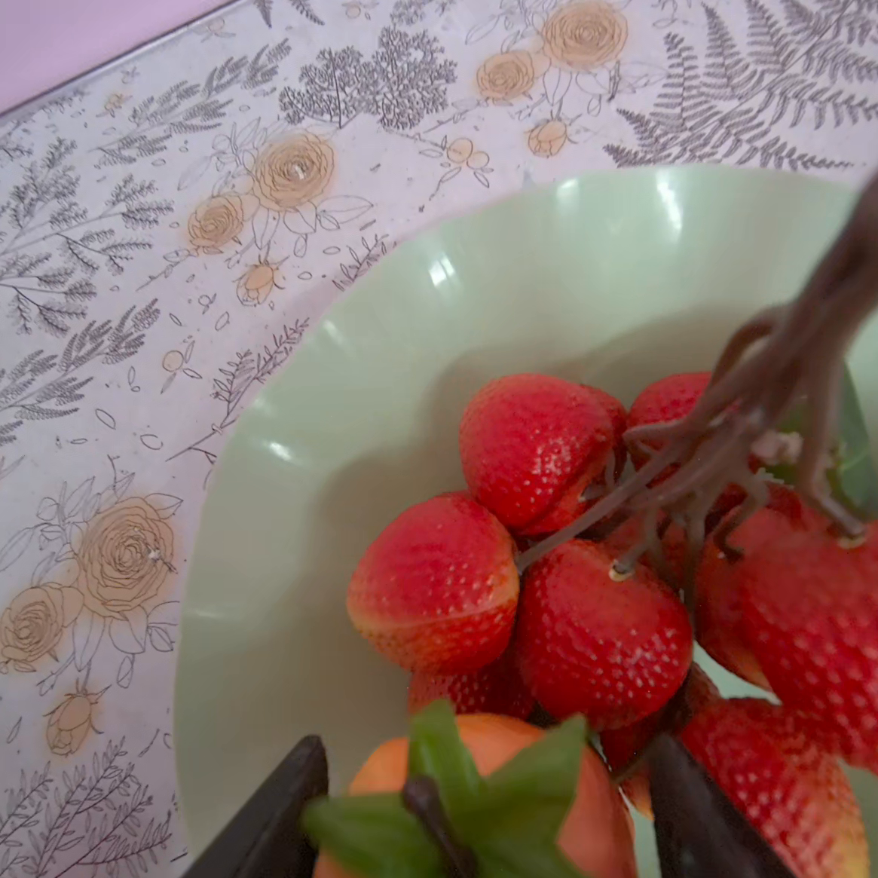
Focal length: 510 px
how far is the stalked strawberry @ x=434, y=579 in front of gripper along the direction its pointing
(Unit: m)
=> 0.020 m more.
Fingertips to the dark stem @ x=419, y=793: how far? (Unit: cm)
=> Something like 3.3 cm.
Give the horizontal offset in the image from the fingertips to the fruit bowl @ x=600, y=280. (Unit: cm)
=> Approximately 3.4 cm right.
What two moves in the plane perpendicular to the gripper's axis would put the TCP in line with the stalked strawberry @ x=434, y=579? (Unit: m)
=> It's 0.011 m left and 0.024 m up in the gripper's frame.
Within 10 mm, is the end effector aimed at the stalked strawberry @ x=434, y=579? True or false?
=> false
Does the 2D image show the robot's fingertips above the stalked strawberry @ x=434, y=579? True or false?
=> False.
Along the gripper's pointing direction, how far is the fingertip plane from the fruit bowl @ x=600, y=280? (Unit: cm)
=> 10.1 cm.
